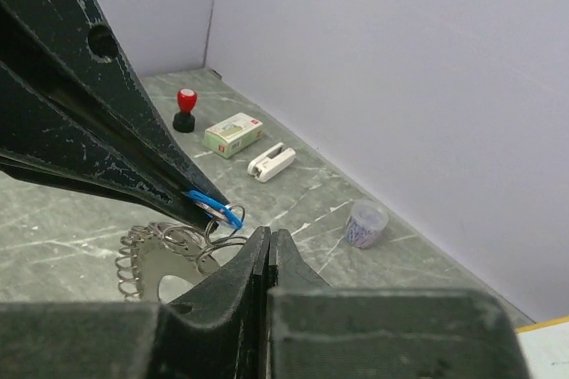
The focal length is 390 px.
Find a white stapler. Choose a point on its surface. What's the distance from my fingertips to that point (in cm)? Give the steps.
Where the fingertips would meet: pixel (279, 231), depth: about 14.9 cm
White stapler: pixel (278, 157), depth: about 71.0 cm
Forward = object depth - fingertip depth = 71.0 - 14.9 = 56.1 cm
Right of the fingertips: about -1.3 cm
Down from the fingertips: about -7.0 cm
Distance = sqrt(forward^2 + right^2 + down^2) = sqrt(56.1^2 + (-1.3)^2 + (-7.0)^2) = 56.5 cm
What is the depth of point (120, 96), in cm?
10.8
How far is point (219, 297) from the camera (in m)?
0.080
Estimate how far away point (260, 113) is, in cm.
86.8
